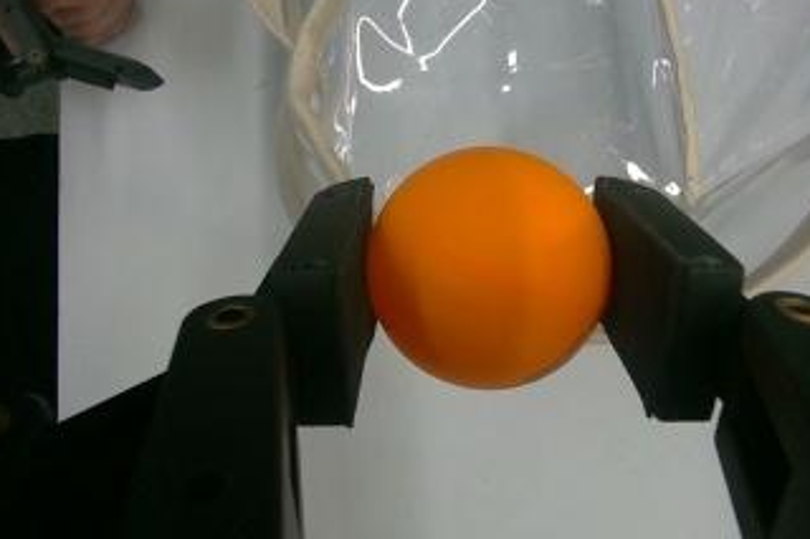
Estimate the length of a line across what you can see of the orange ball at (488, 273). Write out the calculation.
Actual size ~ 4.3 cm
Opposite edges: (488, 148), (488, 388)
Apparent size = 388 - 148 = 240 px
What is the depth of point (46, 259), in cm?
44.1
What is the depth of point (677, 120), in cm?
34.5
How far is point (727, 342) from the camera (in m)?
0.078
